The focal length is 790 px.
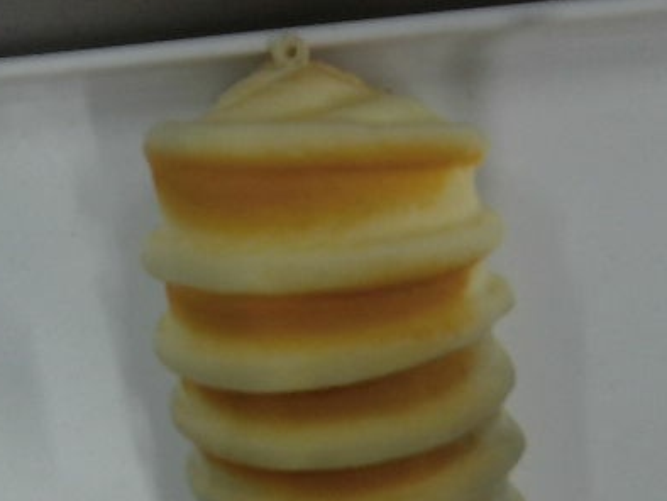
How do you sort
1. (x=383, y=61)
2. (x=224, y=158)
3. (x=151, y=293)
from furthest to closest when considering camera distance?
(x=151, y=293), (x=383, y=61), (x=224, y=158)

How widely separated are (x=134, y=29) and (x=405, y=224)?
68 millimetres

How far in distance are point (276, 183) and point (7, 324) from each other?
0.283 feet

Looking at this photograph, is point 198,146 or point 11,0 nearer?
point 198,146

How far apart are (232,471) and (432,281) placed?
0.052 meters

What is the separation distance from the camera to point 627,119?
15.0 centimetres

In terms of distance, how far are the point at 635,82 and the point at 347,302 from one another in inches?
2.78

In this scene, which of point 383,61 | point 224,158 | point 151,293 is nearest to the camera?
point 224,158

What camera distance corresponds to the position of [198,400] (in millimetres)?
140

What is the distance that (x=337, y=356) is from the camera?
12.5 centimetres

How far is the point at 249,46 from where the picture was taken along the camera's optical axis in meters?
0.143

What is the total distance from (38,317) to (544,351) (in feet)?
0.362

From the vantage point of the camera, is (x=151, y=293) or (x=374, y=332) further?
(x=151, y=293)

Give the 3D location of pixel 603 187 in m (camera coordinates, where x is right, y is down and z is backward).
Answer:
(0.053, -0.012, -0.155)

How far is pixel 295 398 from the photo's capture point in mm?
131

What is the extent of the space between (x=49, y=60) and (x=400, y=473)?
100 millimetres

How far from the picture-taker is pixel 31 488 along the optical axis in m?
0.189

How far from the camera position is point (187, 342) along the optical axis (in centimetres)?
13.5

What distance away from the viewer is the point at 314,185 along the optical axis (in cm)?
12.1

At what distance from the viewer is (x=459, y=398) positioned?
0.134m

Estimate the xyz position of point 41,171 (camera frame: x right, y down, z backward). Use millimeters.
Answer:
(-59, -16, -161)

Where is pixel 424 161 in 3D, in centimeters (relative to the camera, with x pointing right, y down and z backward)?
(1.4, -1.4, -12.3)

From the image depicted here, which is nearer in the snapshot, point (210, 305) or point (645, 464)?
point (210, 305)
